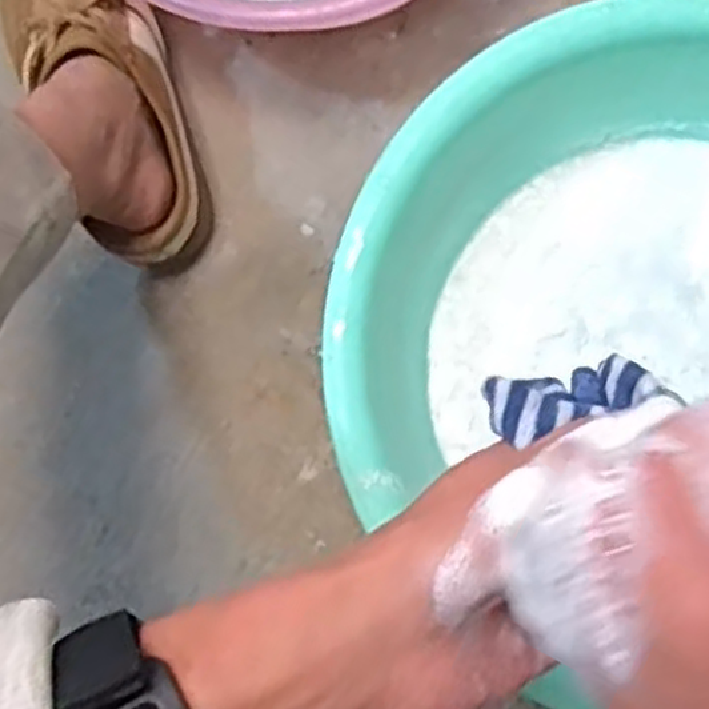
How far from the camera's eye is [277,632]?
0.279 m

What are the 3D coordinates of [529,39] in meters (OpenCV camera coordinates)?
(0.093, -0.166, 0.525)

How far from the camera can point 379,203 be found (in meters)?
0.523

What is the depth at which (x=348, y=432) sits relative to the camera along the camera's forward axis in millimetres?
516

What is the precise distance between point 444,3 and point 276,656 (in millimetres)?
510

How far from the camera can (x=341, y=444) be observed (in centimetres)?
51.3

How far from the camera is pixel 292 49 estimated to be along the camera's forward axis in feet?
2.231

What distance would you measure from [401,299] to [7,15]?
0.333 meters

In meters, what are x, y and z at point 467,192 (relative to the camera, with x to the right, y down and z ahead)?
(0.066, -0.093, 0.580)

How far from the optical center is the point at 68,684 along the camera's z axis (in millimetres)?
264

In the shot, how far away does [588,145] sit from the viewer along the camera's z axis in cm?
60.6

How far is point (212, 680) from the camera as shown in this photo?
0.275 meters

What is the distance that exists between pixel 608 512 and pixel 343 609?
0.077 meters

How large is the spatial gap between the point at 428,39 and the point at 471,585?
0.480m

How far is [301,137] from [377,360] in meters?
0.196

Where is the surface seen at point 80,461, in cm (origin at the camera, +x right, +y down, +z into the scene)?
(-16.7, 6.5, 66.2)

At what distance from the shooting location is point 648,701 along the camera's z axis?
0.804 ft

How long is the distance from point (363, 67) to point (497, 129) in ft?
0.510
